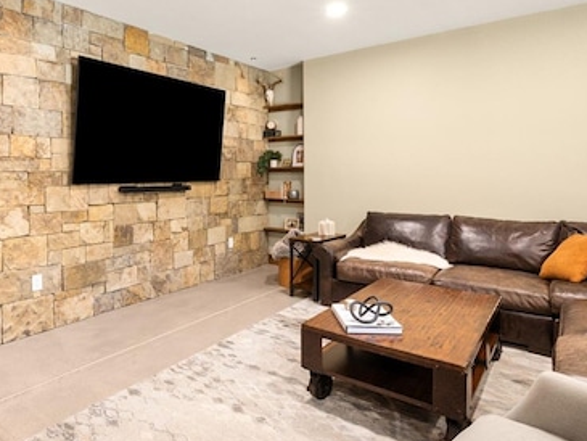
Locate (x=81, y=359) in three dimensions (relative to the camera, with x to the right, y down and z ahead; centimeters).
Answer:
(-139, 89, 266)

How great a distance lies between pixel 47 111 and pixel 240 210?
8.50 feet

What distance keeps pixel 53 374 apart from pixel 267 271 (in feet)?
10.1

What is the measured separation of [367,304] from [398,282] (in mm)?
856

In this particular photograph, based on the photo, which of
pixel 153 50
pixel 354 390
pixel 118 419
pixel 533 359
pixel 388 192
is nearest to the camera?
pixel 118 419

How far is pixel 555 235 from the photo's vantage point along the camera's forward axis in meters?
3.78

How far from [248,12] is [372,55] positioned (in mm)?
1659

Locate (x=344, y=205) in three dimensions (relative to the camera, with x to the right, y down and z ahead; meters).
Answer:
(0.53, -0.20, 4.86)

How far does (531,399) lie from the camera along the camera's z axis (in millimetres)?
1583

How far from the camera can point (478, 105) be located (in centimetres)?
413

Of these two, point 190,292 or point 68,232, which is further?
point 190,292

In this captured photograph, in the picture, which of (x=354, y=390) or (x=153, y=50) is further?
(x=153, y=50)

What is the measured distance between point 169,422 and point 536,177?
3.56 m

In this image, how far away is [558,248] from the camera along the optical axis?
3554mm

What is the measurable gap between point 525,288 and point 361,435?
5.78ft

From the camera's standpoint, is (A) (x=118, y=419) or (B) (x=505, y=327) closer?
(A) (x=118, y=419)

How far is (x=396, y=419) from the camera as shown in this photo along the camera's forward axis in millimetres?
2308

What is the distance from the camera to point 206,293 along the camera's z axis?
4215 mm

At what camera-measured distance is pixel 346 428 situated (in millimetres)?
2191

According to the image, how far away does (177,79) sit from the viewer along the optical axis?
12.8 feet

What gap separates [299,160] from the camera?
206 inches

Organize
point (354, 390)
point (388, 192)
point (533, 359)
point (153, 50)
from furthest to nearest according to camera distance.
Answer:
1. point (388, 192)
2. point (153, 50)
3. point (533, 359)
4. point (354, 390)

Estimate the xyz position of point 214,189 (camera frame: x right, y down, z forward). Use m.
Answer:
(-0.92, -0.37, 4.69)
